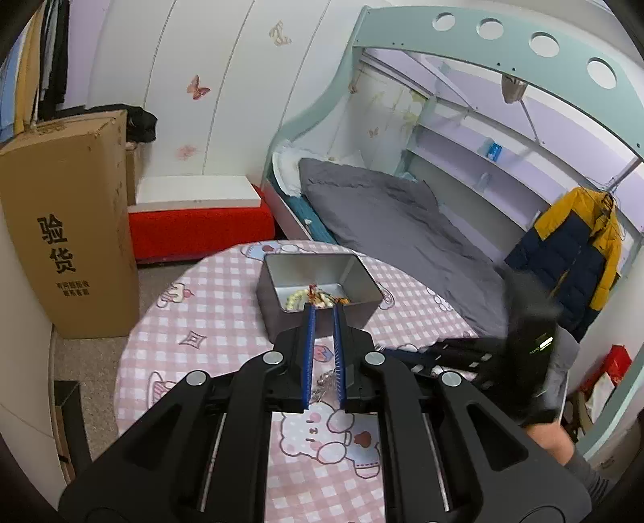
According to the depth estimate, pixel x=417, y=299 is 0.4 metres from the camera.
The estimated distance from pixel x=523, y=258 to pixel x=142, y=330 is 1.5 metres.
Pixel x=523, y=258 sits 1.0 metres from the camera.
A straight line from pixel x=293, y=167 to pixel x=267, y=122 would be 0.3 metres long.
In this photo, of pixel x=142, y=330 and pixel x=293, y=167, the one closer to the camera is pixel x=142, y=330.
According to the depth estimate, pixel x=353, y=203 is 1.2 metres from the camera.
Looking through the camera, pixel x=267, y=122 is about 1.3 metres away.
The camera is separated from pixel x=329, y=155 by 1.6 metres.
